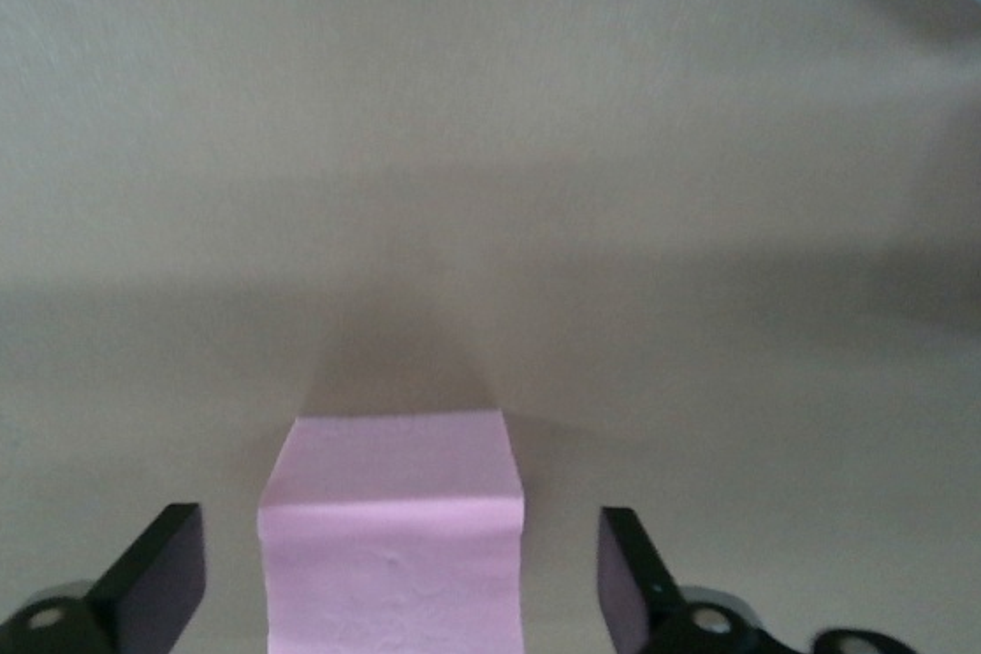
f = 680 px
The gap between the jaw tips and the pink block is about 19 mm.
